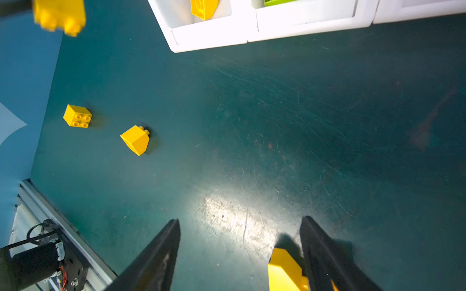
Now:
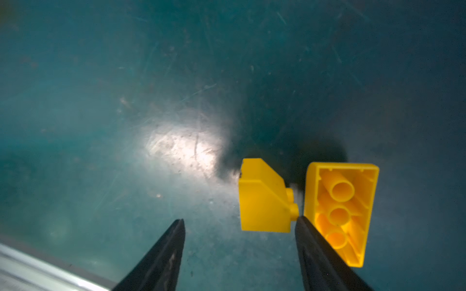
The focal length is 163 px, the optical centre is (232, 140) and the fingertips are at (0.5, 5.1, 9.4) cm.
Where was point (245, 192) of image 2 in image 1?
[272, 274]
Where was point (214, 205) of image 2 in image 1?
[253, 280]
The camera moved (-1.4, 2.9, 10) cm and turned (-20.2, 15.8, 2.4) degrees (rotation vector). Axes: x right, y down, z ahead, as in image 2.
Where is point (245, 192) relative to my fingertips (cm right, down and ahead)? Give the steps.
Same point in image 1: (272, 274)
Lens distortion: small
With the camera's turn undone = (272, 274) rotated by (20.2, -15.8, -2.4) degrees = (226, 194)
Parallax in x = 226 − 245 = -19 px
Pixels from centre = 226 − 232 = -6 px
Depth = (focal length × move right − pixels from centre × move ahead) / parallax = (163 × (-1.4) − (-6) × 10) / (-19) = (-228.2 − (-60)) / (-19) = -168.2 / (-19) = 8.9 cm
Right of the camera = (x − centre x) × depth / focal length = (245 − 232) × 8.9 / 163 = 0.7 cm
Down from the camera = (y − centre y) × depth / focal length = (192 − 140) × 8.9 / 163 = 2.8 cm
From the fingertips = (right, down, depth) − fingertips = (0.7, 2.8, 8.9) − (0.5, 5.1, 9.4) = (0.2, -2.3, -0.5) cm
Is that point where the fingertips would close? no
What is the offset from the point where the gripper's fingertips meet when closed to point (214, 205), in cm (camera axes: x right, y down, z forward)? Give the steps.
Same point in image 1: (253, 280)
Lens distortion: small
With the camera's turn undone = (253, 280) rotated by (20.2, -15.8, -2.4) degrees = (211, 201)
Parallax in y = 201 − 205 = -4 px, too small to triangulate
Depth by eye ≈ 13.7 cm
Right of the camera ≈ -1.5 cm
Down from the camera ≈ 5.1 cm
From the fingertips = (right, down, depth) − fingertips = (-1.5, 5.1, 13.7) − (0.5, 5.1, 9.4) = (-2.0, 0.0, 4.3) cm
Is that point where the fingertips would close? no
